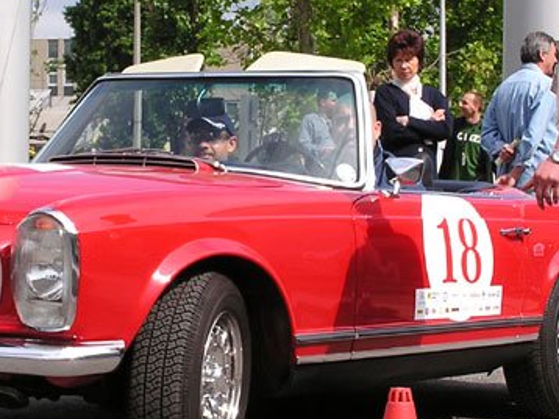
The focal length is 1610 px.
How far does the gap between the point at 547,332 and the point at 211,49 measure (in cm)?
3468

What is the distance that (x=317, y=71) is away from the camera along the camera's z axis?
722cm

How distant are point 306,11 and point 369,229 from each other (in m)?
31.9

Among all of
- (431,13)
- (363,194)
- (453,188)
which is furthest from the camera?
(431,13)

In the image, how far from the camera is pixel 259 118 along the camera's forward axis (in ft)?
22.9

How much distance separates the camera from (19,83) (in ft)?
45.9

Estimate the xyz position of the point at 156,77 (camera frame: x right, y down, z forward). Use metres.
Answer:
(-0.56, -0.60, 7.32)

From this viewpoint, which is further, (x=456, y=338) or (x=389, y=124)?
(x=389, y=124)

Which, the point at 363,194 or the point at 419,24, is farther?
the point at 419,24

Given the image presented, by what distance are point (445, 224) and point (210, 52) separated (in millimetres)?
35402

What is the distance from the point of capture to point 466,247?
23.4ft

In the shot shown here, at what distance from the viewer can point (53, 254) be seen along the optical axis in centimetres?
530

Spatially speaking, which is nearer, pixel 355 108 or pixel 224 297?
pixel 224 297

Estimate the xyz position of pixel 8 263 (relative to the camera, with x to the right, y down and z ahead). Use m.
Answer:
(-0.91, 0.18, 5.35)

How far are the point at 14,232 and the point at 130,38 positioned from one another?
5089 centimetres

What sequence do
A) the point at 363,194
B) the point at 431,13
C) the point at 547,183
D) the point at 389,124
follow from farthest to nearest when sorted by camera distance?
the point at 431,13 → the point at 389,124 → the point at 363,194 → the point at 547,183

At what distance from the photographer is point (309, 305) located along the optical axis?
6187mm

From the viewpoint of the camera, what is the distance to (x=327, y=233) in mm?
6319

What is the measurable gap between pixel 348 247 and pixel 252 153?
72cm

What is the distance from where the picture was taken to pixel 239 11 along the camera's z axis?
39460mm

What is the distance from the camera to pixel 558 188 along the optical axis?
18.2 feet

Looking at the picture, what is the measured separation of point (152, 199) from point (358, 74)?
1.84m

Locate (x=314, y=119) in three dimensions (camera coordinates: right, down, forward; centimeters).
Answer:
(15, -39, 703)
